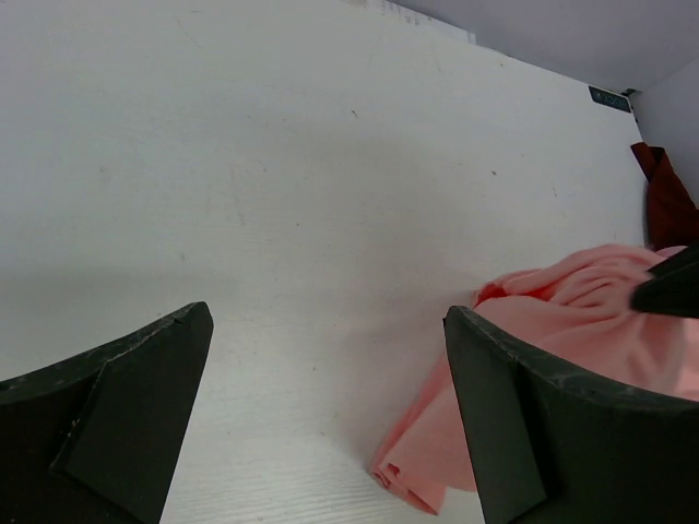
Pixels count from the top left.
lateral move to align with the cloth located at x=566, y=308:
right: 136 millimetres
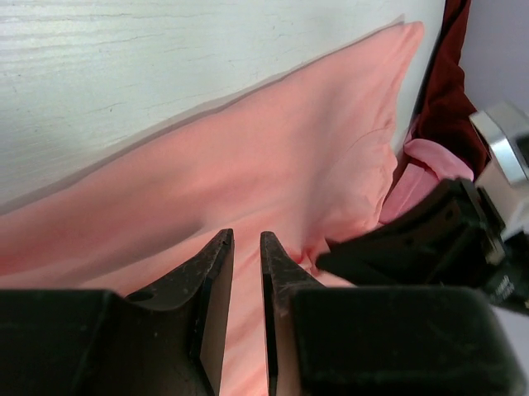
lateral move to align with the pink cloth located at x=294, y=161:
right: 31 millimetres
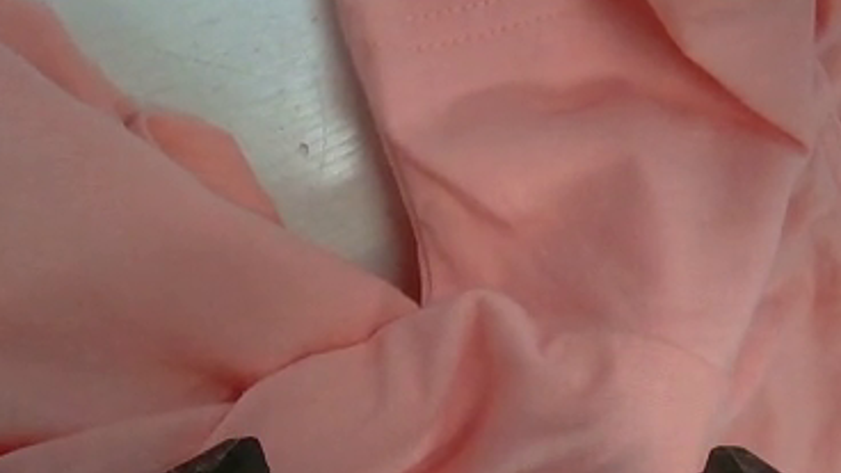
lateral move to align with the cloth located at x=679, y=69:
right: 44 millimetres
